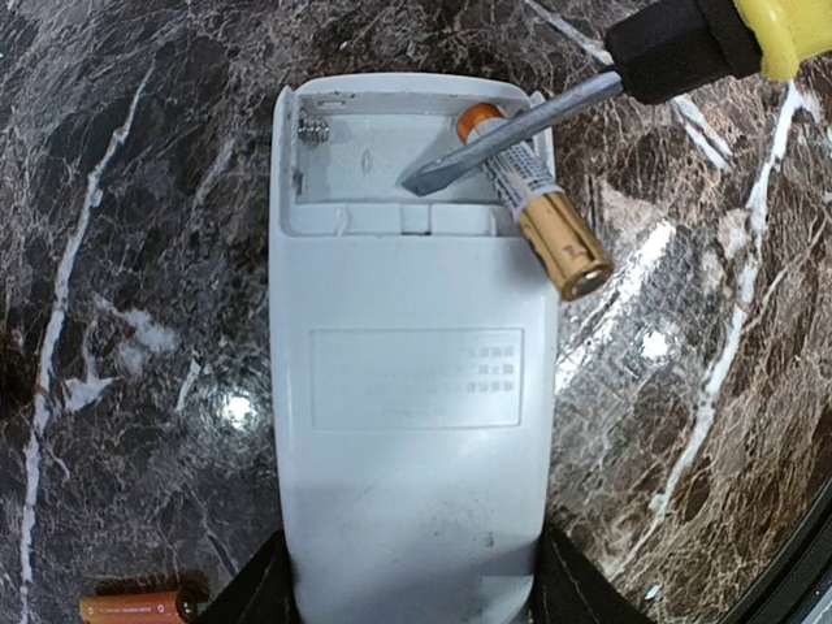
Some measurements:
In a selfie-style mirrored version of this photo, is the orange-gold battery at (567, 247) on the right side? no
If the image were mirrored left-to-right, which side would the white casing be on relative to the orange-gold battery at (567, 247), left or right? right
